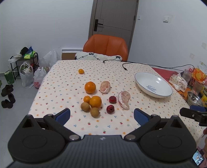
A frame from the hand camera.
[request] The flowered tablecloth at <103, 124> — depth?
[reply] 9.7 inches
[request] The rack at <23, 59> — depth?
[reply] 49.5 inches
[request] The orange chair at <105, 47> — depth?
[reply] 39.6 inches
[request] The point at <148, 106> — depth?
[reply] 12.8 inches
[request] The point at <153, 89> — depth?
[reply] 16.8 inches
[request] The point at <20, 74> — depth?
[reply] 48.0 inches
